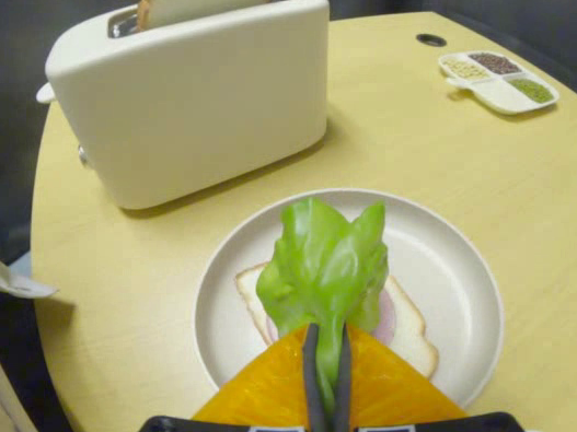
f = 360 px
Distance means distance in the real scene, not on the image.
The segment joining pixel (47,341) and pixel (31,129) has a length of 28.4 inches.
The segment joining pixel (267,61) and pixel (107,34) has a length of 4.6 inches.
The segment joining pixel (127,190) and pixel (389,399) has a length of 10.2 inches.
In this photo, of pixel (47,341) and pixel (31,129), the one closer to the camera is pixel (47,341).
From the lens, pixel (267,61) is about 9.1 inches away.
